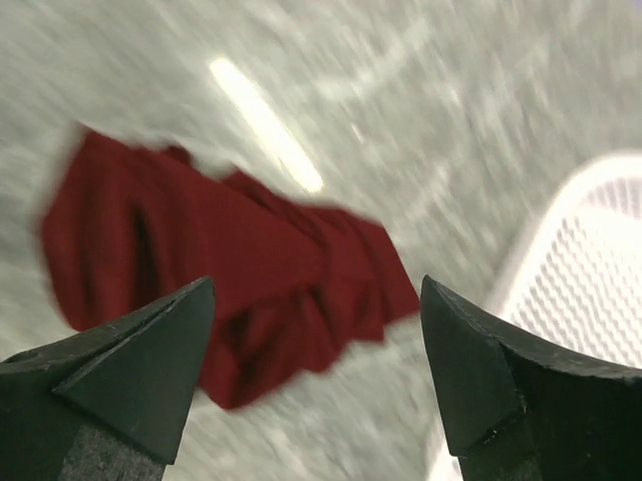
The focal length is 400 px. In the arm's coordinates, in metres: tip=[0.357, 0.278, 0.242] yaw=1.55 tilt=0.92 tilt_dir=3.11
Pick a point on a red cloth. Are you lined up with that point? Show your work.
Red cloth: at (311, 280)
Spot straight below the gripper: (320, 270)
Offset right in the image ≈ -0.008 m
Offset up in the image ≈ -0.008 m
Image right, in the arm's axes = (cos(yaw), sin(yaw)) = (cos(1.55), sin(1.55)) = (0.021, 1.000)
Image up, in the arm's axes = (-sin(yaw), cos(yaw)) = (-1.000, 0.021)
Move = offset right × image right + offset up × image up = -0.008 × (0.021, 1.000) + (-0.008) × (-1.000, 0.021) = (0.008, -0.008) m
New position = tip + move = (0.357, 0.278) + (0.008, -0.008) = (0.365, 0.270) m
Length of the move = √(0.008² + (-0.008)²) = 0.011 m
Lined up (within 0.02 m)? 0.011 < 0.02, so yes
